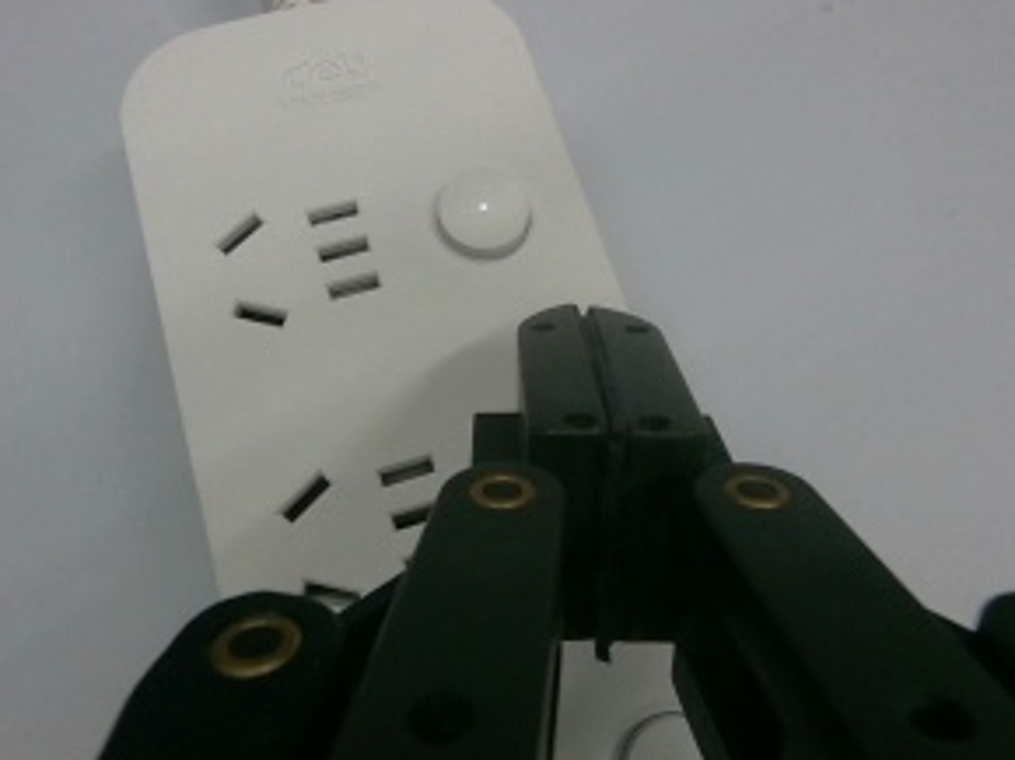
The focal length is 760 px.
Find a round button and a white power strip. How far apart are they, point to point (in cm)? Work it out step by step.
Round button: pixel (484, 211), depth ≈ 11.7 cm
White power strip: pixel (372, 225), depth ≈ 11.6 cm
Gap in the image plane ≈ 1.7 cm
Depth gap = 11.7 − 11.6 = 0.1 cm
Distance = √(gap in the image plane² + depth gap²) = √(1.7² + 0.1²) = 1.7 cm
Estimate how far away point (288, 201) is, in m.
0.116
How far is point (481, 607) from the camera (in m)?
0.062
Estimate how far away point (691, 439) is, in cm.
8.1
